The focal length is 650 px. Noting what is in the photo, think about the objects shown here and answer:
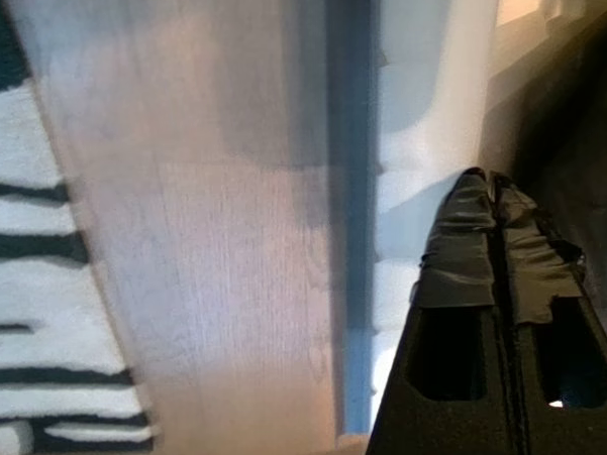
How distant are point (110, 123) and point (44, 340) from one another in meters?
0.284

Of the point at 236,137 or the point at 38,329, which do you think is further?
the point at 38,329

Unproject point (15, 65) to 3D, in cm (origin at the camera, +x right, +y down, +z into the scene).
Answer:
(-22.0, -12.7, 55.9)

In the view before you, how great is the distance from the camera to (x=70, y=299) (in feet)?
2.328

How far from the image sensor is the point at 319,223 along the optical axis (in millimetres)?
640

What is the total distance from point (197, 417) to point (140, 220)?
299 mm

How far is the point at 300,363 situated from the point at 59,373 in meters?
0.264

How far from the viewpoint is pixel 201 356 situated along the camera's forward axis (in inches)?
30.00

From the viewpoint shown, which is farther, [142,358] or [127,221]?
[142,358]

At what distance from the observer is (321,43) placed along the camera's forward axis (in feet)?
1.738

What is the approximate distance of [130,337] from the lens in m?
0.745

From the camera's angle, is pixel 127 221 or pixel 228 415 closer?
pixel 127 221

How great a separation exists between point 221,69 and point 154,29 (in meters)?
0.057

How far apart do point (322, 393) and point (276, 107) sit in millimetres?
383

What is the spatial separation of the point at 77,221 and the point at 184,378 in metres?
0.234

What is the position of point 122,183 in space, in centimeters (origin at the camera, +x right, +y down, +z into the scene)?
(-15.7, -4.0, 62.5)

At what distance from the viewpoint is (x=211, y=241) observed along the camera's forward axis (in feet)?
2.168

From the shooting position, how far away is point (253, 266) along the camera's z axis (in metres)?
0.679

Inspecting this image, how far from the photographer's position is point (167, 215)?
2.114ft

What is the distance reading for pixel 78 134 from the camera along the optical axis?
596 mm

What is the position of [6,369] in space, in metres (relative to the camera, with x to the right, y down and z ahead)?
(-0.317, 0.156, 0.778)
